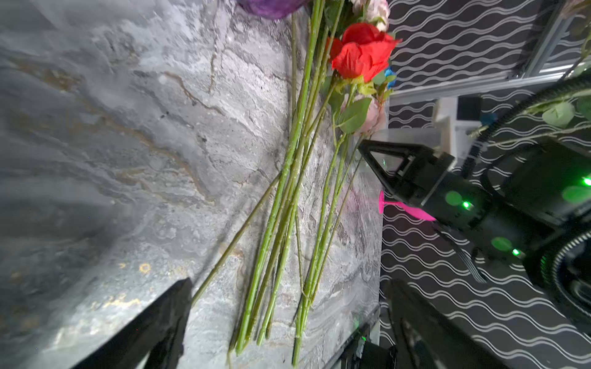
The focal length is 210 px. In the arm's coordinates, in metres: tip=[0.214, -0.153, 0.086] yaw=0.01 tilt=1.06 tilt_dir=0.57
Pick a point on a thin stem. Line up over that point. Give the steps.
Thin stem: pixel (269, 188)
Spot straight below the gripper: (188, 255)
Gap right in the picture ≈ 0.067 m
Gap up in the picture ≈ 0.039 m
Picture right, in the arm's axes = (cos(yaw), sin(yaw)) = (cos(0.01), sin(0.01)) = (1.000, 0.010)
Picture up, in the arm's axes = (-sin(yaw), cos(yaw)) = (-0.010, 1.000)
Move = gap right · picture right + gap up · picture up = 0.067 · (1.000, 0.010) + 0.039 · (-0.010, 1.000) = (0.067, 0.040) m
Target = tip + move = (0.214, -0.153) + (0.067, 0.040) = (0.281, -0.113) m
Length of the move = √(0.067² + 0.040²) = 0.078 m
Lined up to begin with (within 0.02 m)? 0.078 ≥ 0.02, so no
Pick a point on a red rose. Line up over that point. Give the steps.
Red rose: pixel (360, 55)
Spot straight below the gripper: (188, 255)
Gap right in the picture ≈ 0.148 m
Gap up in the picture ≈ 0.173 m
Picture right, in the arm's axes = (cos(yaw), sin(yaw)) = (cos(0.01), sin(0.01)) = (1.000, 0.010)
Picture up, in the arm's axes = (-sin(yaw), cos(yaw)) = (-0.010, 1.000)
Move = gap right · picture right + gap up · picture up = 0.148 · (1.000, 0.010) + 0.173 · (-0.010, 1.000) = (0.146, 0.174) m
Target = tip + move = (0.214, -0.153) + (0.146, 0.174) = (0.360, 0.021) m
Length of the move = √(0.146² + 0.174²) = 0.227 m
Lined up to begin with (within 0.02 m)? 0.227 ≥ 0.02, so no
